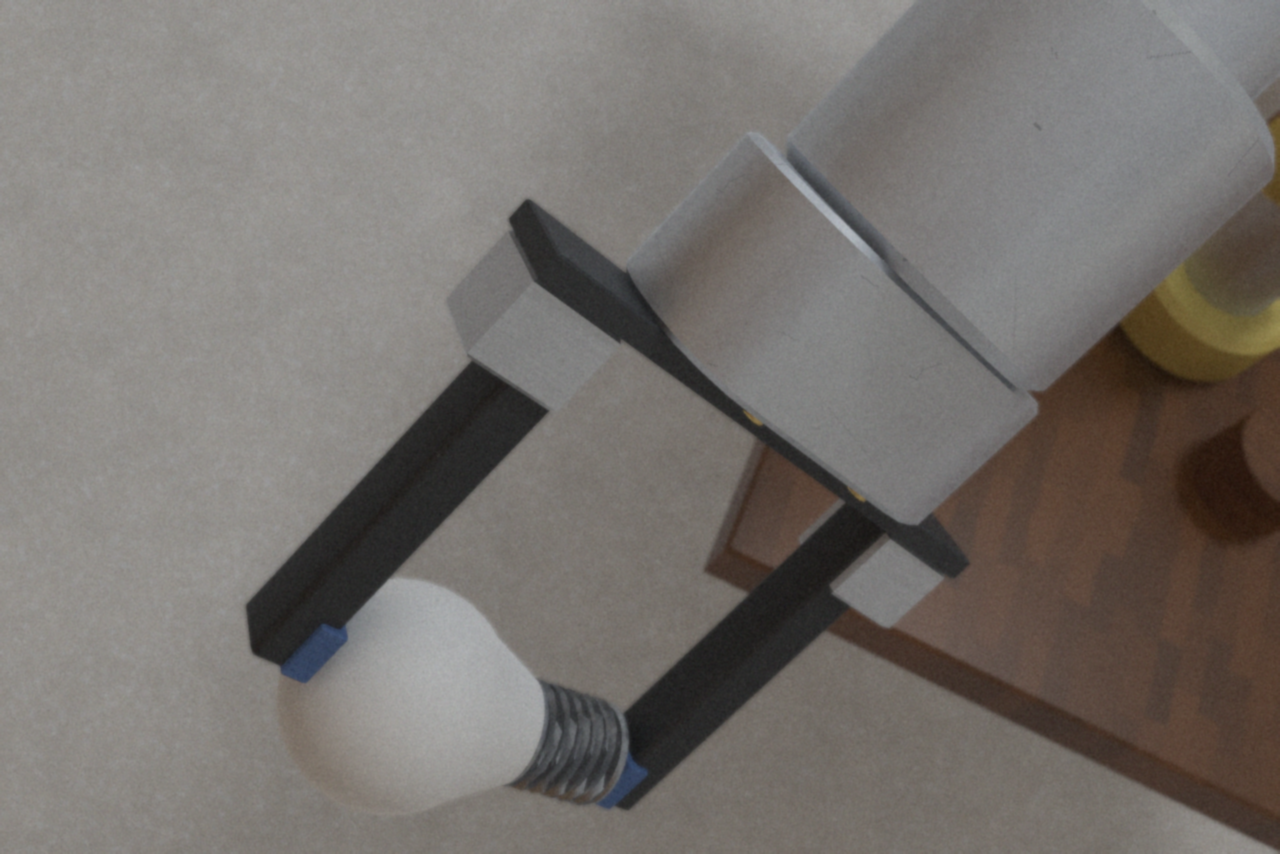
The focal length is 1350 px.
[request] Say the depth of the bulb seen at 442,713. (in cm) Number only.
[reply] 27.0
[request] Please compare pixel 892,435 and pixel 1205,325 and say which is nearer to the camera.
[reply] pixel 892,435
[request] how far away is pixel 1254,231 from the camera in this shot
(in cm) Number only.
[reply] 54.3
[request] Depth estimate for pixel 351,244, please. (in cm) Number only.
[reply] 132.4
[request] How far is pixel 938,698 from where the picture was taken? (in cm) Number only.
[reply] 129.4
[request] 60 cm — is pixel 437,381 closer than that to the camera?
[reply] No
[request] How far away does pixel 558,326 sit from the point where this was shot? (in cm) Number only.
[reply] 23.8
